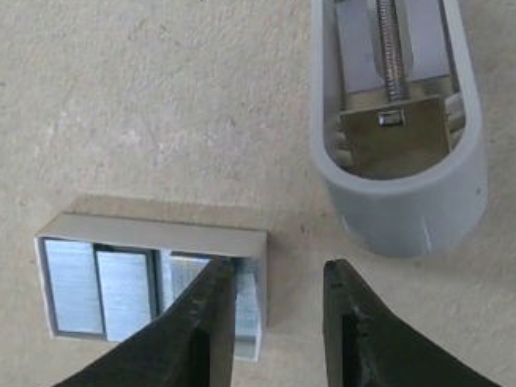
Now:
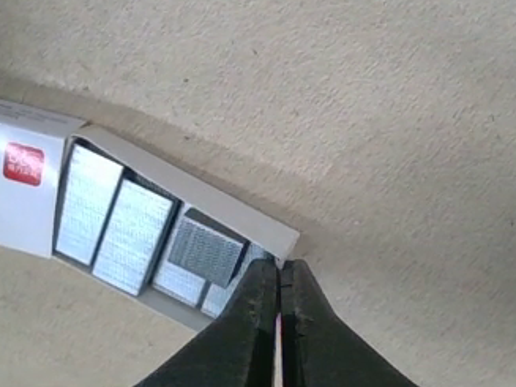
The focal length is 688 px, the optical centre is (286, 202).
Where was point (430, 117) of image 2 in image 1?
[110, 47]
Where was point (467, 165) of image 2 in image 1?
[165, 80]
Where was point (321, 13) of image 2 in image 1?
out of view
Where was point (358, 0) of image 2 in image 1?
out of view
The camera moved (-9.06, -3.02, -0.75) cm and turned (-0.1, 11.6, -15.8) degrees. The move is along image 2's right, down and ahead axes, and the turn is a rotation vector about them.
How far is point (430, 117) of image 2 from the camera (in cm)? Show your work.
In image 1: (110, 47)
Lens distortion: small
With the camera's turn undone = (110, 47) rotated by (0.1, -11.6, 15.8) degrees = (8, -30)
Disparity in x = 8 − 430 = -422 px
Pixels from centre = 8 − 286 = -278 px
Depth = (focal length × move right − pixels from centre × move ahead) / disparity = (688 × (-9.06) − (-278) × (-0.75)) / (-422) = (-6233.28 − 208.5) / (-422) = -6441.78 / (-422) = 15.3 cm
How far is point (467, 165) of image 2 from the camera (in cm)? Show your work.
In image 1: (165, 80)
Lens distortion: small
With the camera's turn undone = (165, 80) rotated by (0.1, -11.6, 15.8) degrees = (57, 23)
Disparity in x = 57 − 467 = -410 px
Pixels from centre = 57 − 286 = -229 px
Depth = (focal length × move right − pixels from centre × move ahead) / disparity = (688 × (-9.06) − (-229) × (-0.75)) / (-410) = (-6233.28 − 171.75) / (-410) = -6405.03 / (-410) = 15.6 cm
